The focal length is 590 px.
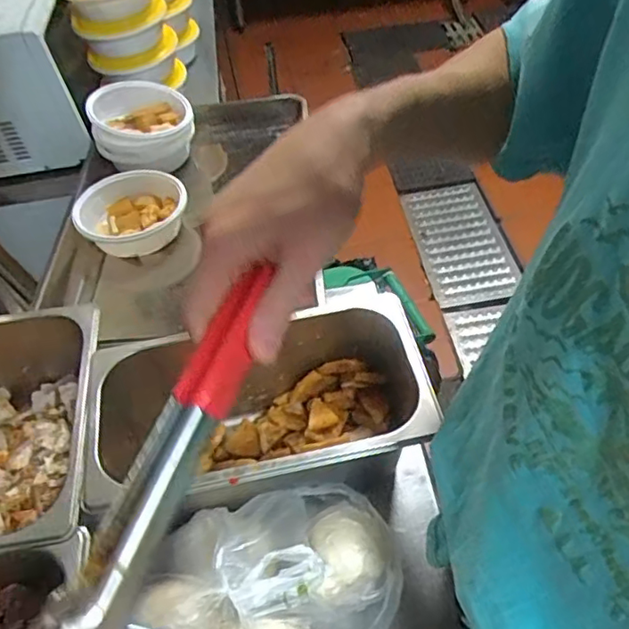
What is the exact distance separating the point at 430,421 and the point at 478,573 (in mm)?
172

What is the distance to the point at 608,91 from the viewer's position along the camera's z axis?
275 millimetres

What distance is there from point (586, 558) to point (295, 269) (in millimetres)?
213

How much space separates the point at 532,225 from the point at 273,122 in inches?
43.26

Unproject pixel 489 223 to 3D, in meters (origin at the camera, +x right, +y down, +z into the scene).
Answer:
(0.598, -0.312, 2.010)

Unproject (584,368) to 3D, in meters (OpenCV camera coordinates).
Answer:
(0.131, 0.026, 0.286)

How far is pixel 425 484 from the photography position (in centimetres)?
63.9

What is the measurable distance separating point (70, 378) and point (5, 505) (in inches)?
5.97

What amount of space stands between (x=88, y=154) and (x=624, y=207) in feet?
3.130

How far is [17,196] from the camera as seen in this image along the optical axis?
1.045 m

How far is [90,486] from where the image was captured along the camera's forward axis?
509mm

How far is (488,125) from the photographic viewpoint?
40.4cm

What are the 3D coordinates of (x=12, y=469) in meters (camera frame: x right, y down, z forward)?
(-0.328, 0.168, 0.637)

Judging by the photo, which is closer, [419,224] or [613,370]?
[613,370]

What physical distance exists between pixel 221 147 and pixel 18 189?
36.3 centimetres

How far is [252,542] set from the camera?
49.7 centimetres

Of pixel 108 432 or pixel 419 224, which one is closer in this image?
pixel 108 432

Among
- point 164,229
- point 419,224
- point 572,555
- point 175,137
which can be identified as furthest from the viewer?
point 419,224

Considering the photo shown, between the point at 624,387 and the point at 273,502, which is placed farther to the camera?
the point at 273,502

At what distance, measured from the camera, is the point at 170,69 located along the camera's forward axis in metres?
1.065

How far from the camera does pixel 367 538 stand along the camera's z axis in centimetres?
53.5

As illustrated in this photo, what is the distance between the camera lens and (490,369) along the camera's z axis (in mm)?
375

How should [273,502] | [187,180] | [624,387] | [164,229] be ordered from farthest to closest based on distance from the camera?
[187,180] > [164,229] > [273,502] > [624,387]
